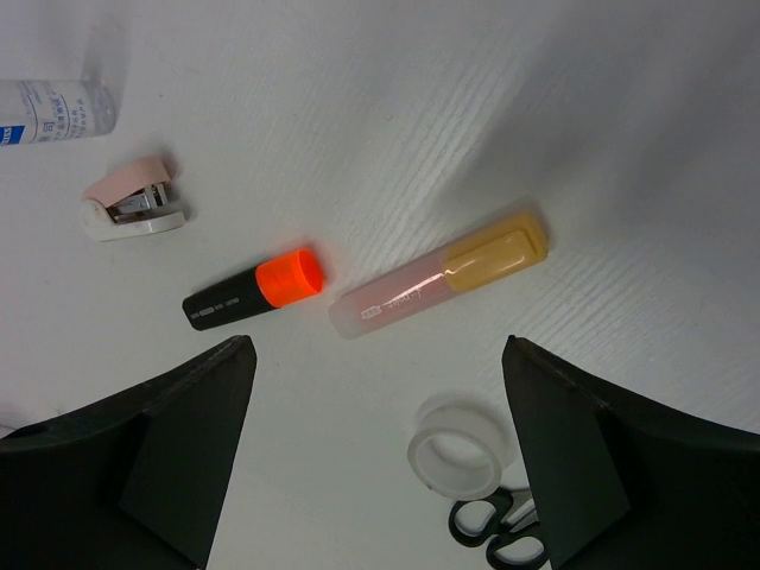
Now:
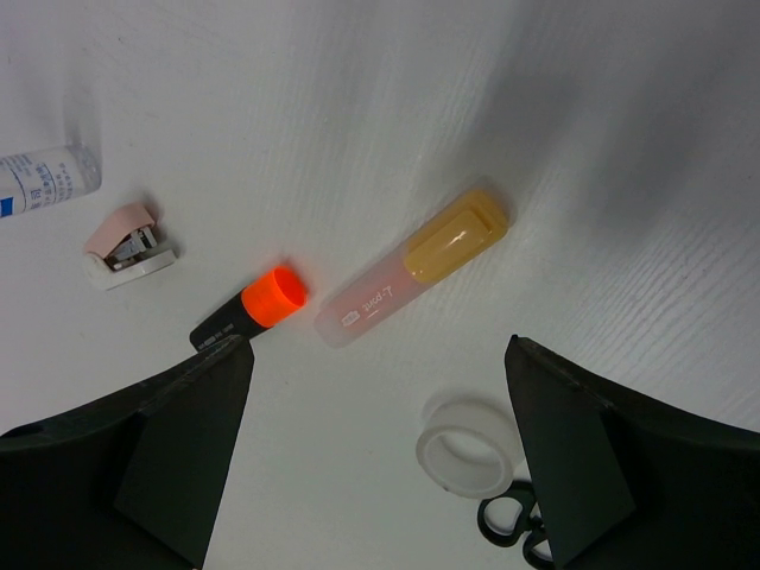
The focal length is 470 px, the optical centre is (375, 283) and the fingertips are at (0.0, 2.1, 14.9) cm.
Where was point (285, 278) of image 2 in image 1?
[308, 261]
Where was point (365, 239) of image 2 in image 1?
[400, 238]
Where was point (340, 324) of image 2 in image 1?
[358, 316]
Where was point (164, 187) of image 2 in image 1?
[189, 145]
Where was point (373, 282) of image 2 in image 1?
[403, 281]
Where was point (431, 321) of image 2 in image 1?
[448, 324]
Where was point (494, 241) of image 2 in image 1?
[535, 262]
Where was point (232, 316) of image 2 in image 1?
[239, 290]
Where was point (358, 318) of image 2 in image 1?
[379, 313]
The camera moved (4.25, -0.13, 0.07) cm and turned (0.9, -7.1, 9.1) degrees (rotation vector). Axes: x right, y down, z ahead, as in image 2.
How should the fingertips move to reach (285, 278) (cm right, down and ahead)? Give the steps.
In image 1: (308, 261)
Lens distortion: small
Corrected for the turn = (308, 261) rotated by (-0.9, 7.1, -9.1) degrees = (364, 275)
Disparity in x = 364 - 285 = 79 px
Pixels from centre = 364 - 375 = -11 px
Depth = (focal length × move right - pixels from centre × move ahead) / disparity = (470 × 4.25 - (-11) × 0.07) / 79 = (1997.5 - (-0.77)) / 79 = 1998.27 / 79 = 25.3 cm
Right of the camera = (x - centre x) × depth / focal length = (285 - 375) × 25.3 / 470 = -4.8 cm
Down from the camera = (y - centre y) × depth / focal length = (278 - 283) × 25.3 / 470 = -0.3 cm
Offset = (right, down, depth) - fingertips = (-4.8, -0.3, 25.3) - (0.0, 2.1, 14.9) = (-4.8, -2.4, 10.4) cm
Would the fingertips close on that exact spot? no
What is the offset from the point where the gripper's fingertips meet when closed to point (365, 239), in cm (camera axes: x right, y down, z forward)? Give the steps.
In image 1: (400, 238)
Lens distortion: small
Corrected for the turn = (400, 238) rotated by (-0.9, 7.1, -9.1) degrees = (452, 237)
Disparity in x = 452 - 365 = 87 px
Pixels from centre = 452 - 375 = 77 px
Depth = (focal length × move right - pixels from centre × move ahead) / disparity = (470 × 4.25 - 77 × 0.07) / 87 = (1997.5 - 5.39) / 87 = 1992.11 / 87 = 22.9 cm
Right of the camera = (x - centre x) × depth / focal length = (365 - 375) × 22.9 / 470 = -0.5 cm
Down from the camera = (y - centre y) × depth / focal length = (239 - 283) × 22.9 / 470 = -2.1 cm
Offset = (right, down, depth) - fingertips = (-0.5, -2.1, 22.9) - (0.0, 2.1, 14.9) = (-0.5, -4.2, 8.0) cm
Would the fingertips close on that exact spot? no
